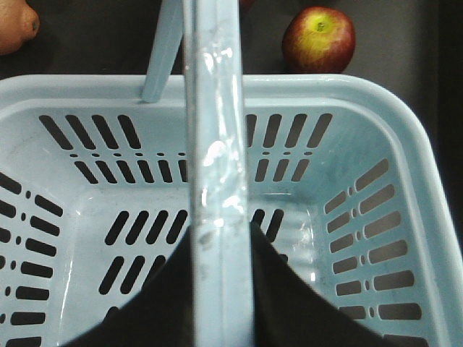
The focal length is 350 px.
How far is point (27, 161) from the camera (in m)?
0.257
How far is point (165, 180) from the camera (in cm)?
32.5
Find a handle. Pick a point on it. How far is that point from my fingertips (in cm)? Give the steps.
Where the fingertips would meet: pixel (225, 247), depth ≈ 12.0 cm
Handle: pixel (218, 144), depth ≈ 8.7 cm
Ahead = object depth - fingertip depth = 8.7 - 12.0 = -3.3 cm
Right of the fingertips ≈ -0.2 cm
Down from the fingertips ≈ -3.4 cm
Total distance = √(ahead² + right² + down²) = √((-3.3)² + (-0.2)² + (-3.4)²) = 4.7 cm
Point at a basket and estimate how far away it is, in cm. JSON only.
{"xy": [362, 87], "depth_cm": 21.8}
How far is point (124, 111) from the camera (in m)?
0.226
